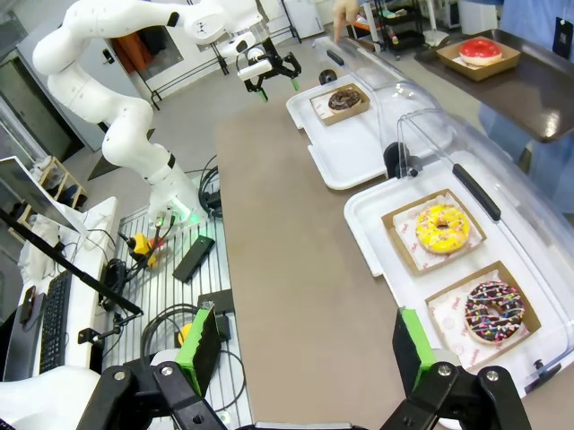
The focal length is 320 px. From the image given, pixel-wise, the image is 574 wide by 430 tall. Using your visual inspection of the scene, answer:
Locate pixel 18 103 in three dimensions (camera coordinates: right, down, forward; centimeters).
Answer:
(-364.8, -160.6, 308.4)

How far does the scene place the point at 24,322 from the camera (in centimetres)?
89.3

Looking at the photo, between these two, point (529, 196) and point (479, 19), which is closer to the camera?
point (529, 196)

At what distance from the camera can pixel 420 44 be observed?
2668 millimetres

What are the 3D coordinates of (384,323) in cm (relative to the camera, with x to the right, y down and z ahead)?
(15.1, 16.0, 47.6)

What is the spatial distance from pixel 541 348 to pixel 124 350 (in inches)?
38.05

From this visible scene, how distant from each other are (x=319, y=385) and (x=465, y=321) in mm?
240

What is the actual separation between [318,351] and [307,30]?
3989 mm

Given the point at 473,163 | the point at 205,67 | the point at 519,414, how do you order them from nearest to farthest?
the point at 519,414, the point at 473,163, the point at 205,67

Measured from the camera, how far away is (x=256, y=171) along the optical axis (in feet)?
2.71

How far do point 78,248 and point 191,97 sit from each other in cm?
291.4

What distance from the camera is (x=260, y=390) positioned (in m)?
0.48

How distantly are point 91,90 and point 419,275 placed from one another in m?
0.86

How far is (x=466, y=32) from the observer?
2.55 metres

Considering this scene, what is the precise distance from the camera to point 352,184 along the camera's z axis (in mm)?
646

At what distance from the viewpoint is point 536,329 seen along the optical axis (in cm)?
34.0

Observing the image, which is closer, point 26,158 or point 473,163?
point 473,163

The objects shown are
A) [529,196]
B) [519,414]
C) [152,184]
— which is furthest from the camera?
[152,184]

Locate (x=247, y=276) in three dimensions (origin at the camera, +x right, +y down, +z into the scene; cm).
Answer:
(-7.8, 10.7, 62.8)

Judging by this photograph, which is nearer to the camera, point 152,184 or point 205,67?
point 152,184

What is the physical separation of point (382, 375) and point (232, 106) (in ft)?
9.56

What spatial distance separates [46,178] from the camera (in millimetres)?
3208

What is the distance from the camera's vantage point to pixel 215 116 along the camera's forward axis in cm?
292.2
